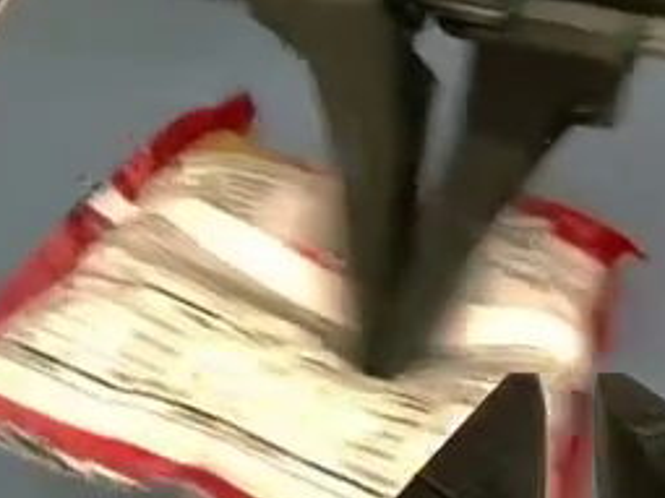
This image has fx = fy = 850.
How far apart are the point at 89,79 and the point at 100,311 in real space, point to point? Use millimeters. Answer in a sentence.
The vector from the point at 89,79 to the point at 100,311 has a length of 159 mm.

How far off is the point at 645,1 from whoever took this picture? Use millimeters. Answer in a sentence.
The picture puts the point at 645,1 at a depth of 154 mm.

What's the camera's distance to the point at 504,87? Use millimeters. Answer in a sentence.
The point at 504,87 appears at a camera distance of 156 mm.

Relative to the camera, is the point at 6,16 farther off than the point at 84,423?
Yes.

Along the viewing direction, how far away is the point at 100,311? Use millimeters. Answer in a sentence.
Measured from the camera, the point at 100,311 is 191 mm away.

